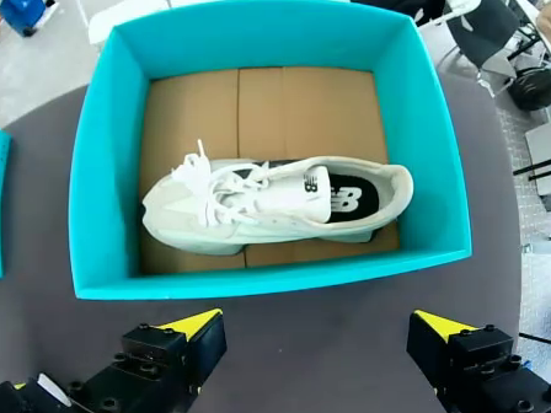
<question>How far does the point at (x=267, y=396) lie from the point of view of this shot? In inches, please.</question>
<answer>11.5 inches</answer>
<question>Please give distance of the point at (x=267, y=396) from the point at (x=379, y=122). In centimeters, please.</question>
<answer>43.2 centimeters</answer>
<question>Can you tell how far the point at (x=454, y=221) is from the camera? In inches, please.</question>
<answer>8.3 inches</answer>
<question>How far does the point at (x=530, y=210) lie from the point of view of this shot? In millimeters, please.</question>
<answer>1158 millimeters</answer>
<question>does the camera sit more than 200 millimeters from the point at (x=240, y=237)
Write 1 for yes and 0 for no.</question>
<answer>1</answer>
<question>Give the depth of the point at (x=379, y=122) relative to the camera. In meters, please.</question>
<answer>0.349 meters</answer>
